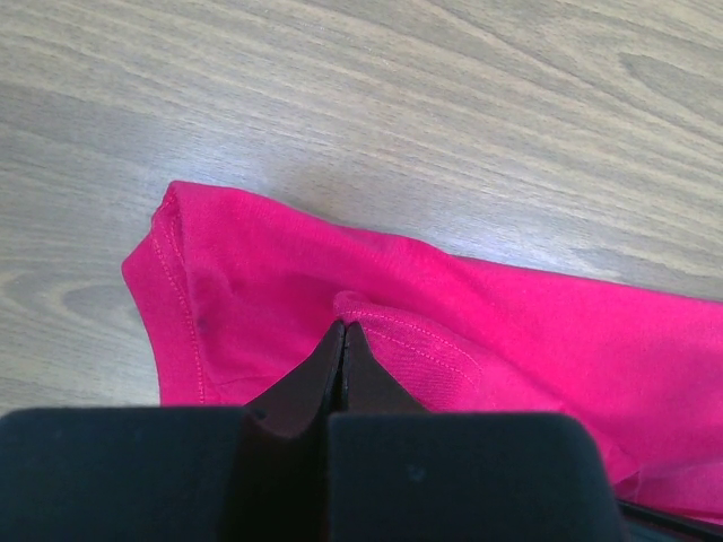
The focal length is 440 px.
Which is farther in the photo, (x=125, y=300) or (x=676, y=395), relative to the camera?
(x=676, y=395)

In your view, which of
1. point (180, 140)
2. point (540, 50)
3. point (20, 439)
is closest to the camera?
point (20, 439)

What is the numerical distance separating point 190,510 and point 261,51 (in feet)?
0.617

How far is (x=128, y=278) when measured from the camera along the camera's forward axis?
17.8 cm

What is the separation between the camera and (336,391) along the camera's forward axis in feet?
0.313

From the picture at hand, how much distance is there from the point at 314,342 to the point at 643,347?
168mm

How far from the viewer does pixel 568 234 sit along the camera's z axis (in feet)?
0.704

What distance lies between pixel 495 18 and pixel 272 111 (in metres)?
0.108

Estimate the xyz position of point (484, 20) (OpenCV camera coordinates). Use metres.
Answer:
(0.053, -0.113, 0.195)

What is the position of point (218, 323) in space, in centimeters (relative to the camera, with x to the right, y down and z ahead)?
(-6.2, 2.0, 18.7)

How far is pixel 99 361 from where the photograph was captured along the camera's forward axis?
18.4 cm

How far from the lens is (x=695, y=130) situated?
0.220m

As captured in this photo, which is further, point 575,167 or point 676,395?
point 676,395

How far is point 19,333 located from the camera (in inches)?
6.97

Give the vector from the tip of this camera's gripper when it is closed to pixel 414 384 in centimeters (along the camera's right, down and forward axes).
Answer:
(2.5, 2.3, 2.1)

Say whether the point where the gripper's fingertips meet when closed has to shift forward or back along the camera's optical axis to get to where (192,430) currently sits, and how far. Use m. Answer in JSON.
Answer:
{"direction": "back", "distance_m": 0.117}

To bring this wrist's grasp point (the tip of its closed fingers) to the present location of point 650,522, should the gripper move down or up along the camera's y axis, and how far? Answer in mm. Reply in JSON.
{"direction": "down", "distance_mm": 90}

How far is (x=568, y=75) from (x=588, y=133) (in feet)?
0.094

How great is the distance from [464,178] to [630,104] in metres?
0.092

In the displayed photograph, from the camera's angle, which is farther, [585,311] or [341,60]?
[585,311]

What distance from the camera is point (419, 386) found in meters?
0.171

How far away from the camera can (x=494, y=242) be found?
0.684 ft

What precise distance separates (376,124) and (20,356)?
17.6 centimetres

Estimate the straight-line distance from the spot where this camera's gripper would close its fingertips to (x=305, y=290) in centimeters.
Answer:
4.9

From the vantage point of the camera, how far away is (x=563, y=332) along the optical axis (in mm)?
217

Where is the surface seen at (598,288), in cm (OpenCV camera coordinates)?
(11.5, 0.6, 21.6)

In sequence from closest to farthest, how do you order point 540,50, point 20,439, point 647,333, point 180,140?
point 20,439 → point 180,140 → point 540,50 → point 647,333
